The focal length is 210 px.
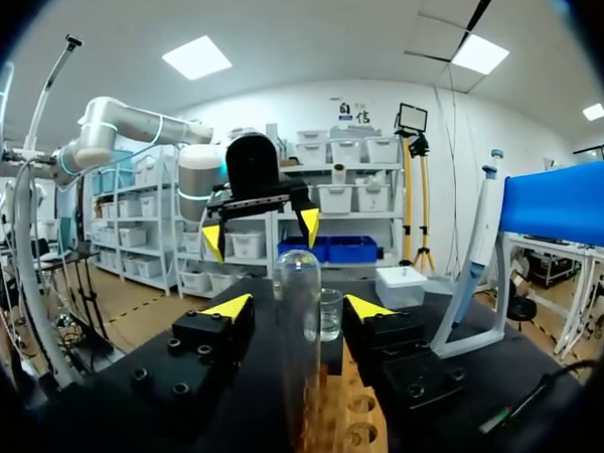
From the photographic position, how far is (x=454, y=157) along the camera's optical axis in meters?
1.986

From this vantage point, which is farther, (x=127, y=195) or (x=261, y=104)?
(x=127, y=195)

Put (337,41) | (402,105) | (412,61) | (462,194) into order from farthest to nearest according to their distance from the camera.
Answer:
(462,194), (412,61), (337,41), (402,105)

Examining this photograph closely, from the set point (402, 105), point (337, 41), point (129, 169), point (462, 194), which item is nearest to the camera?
point (402, 105)

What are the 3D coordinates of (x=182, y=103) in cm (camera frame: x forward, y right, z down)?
(240.0, -176.9, -182.0)

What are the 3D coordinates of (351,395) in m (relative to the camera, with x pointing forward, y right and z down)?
(0.124, 0.039, 0.132)

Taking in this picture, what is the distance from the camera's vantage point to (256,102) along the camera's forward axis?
7.712ft

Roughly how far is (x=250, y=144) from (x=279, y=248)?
160.7 centimetres

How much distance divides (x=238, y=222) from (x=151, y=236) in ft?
5.324

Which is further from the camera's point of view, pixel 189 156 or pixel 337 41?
pixel 337 41

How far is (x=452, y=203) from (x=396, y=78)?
1.678 meters

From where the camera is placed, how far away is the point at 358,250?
1.692 m

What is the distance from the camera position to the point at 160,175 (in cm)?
201.3

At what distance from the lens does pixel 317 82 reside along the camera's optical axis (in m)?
2.196

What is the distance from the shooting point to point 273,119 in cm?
232.7

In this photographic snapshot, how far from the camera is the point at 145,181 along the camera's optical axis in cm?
214.9

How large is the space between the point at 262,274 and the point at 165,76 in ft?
8.721

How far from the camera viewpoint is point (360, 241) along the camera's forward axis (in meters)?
2.092

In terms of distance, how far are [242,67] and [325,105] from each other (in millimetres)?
1092

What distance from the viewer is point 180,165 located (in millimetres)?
362

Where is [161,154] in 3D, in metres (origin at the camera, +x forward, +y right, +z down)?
(2.003, -1.653, -0.838)

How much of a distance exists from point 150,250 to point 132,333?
4.147 ft
